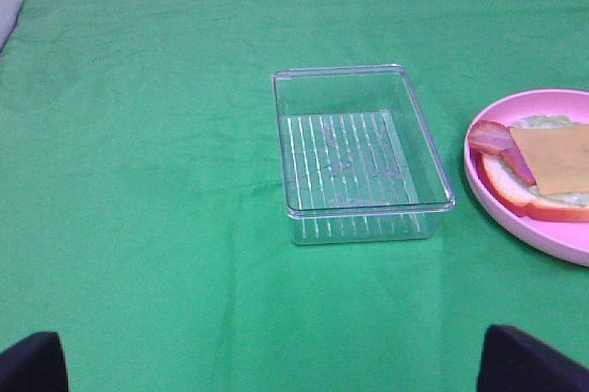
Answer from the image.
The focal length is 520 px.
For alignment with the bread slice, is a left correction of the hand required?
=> no
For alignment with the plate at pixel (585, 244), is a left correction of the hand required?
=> no
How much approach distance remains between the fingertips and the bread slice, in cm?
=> roughly 32.4 cm
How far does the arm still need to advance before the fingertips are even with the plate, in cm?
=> roughly 30.0 cm
